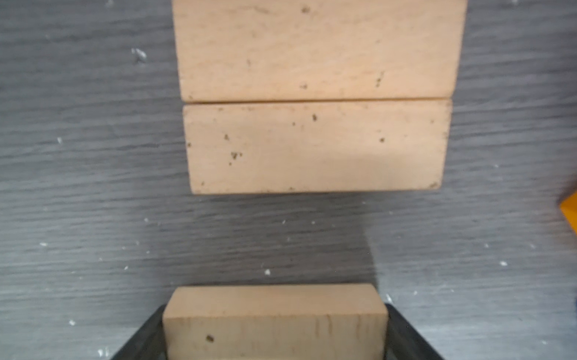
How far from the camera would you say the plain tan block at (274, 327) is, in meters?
0.08 meters.
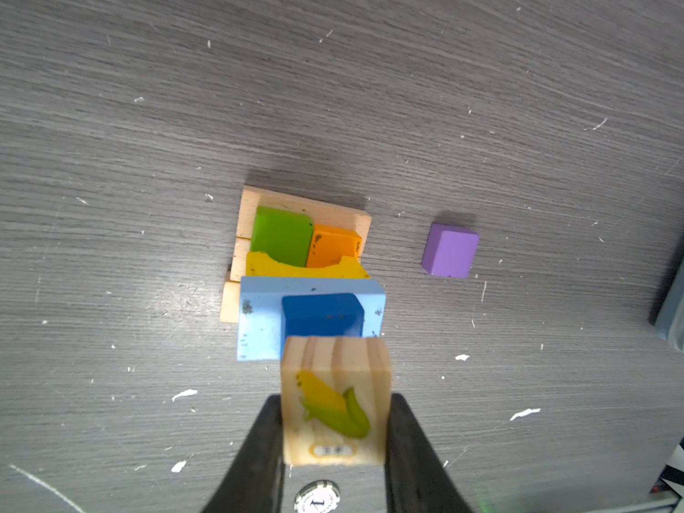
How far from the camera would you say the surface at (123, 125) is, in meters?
0.14 meters.
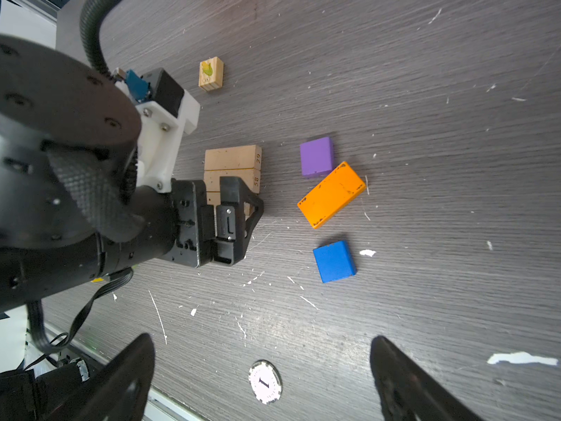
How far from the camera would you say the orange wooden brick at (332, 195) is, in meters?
0.22 meters.
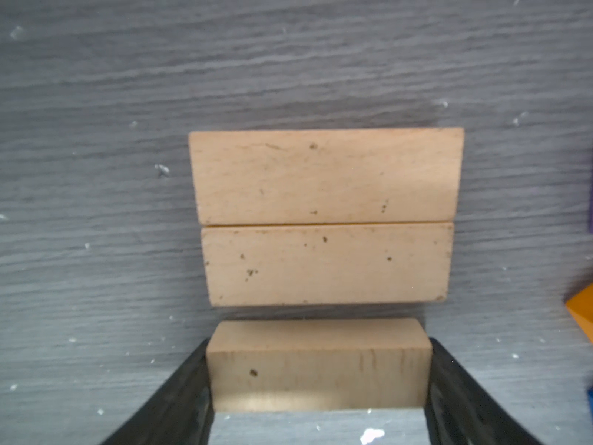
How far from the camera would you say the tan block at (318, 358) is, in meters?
0.08 meters.
